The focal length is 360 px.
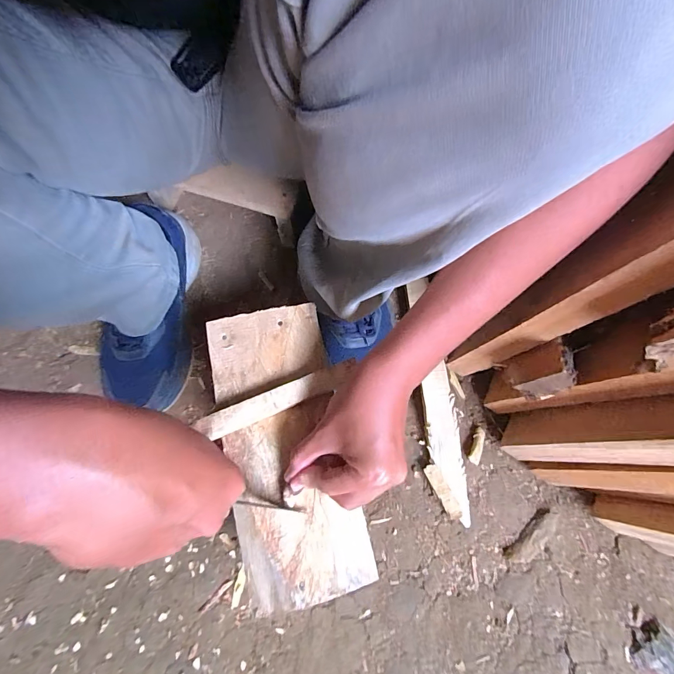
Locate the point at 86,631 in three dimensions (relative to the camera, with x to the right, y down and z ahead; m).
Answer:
(-0.276, 0.325, 0.399)

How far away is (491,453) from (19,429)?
0.489 m

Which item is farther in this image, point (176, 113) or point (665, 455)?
point (176, 113)

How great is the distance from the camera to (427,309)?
0.274 meters

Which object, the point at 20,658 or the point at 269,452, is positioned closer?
the point at 269,452

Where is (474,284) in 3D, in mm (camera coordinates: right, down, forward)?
(97, -37, 254)

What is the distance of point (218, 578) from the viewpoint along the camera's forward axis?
1.371 ft

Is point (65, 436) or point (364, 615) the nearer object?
point (65, 436)

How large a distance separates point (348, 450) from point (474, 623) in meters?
0.314

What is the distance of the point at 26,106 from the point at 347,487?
32.6cm

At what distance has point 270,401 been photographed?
0.344 metres

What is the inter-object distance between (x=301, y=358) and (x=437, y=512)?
0.267 metres

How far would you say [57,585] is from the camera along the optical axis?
0.413 metres

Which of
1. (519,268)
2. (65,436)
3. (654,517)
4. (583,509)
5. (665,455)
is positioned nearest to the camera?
(65,436)

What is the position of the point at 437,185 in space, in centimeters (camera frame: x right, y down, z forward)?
(3.9, -5.8, 13.9)

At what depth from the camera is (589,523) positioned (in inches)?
17.91

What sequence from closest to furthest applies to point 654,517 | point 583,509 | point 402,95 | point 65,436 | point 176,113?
point 402,95 < point 65,436 < point 176,113 < point 654,517 < point 583,509

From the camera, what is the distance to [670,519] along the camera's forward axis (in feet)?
1.180

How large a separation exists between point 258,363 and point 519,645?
430 millimetres

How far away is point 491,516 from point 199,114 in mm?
552

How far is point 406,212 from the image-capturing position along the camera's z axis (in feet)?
0.540

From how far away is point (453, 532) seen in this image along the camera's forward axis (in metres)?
0.447

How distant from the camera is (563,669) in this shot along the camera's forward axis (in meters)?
0.397
